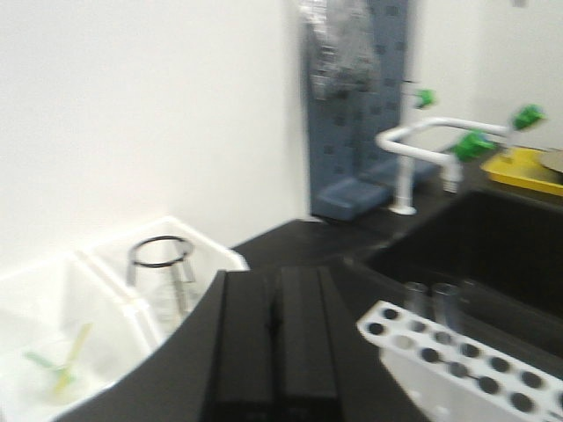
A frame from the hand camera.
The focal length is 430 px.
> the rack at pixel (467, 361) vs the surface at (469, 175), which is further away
the surface at (469, 175)
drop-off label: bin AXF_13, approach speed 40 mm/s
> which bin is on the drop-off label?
The label says bin AXF_13.
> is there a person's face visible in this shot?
No, none visible.
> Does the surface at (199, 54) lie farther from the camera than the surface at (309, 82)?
nope
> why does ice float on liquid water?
Ice floats because it's less dense than liquid water.
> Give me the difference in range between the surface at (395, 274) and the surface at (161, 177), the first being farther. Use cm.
17.8 centimeters
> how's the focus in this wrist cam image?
The whole image looks soft and blurry, with little fine detail.
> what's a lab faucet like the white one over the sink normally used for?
It's normally used to supply water for washing and filling things.
